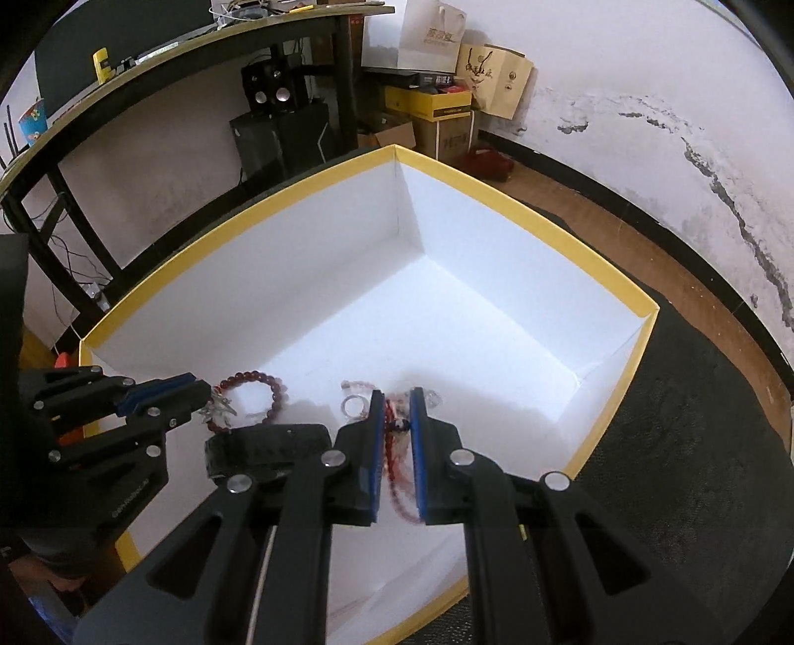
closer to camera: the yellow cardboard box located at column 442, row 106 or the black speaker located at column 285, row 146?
The black speaker.
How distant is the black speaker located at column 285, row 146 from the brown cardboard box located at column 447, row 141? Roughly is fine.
Approx. 68 cm.
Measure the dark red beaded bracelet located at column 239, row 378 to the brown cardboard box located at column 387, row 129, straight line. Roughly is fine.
Approx. 101 cm.
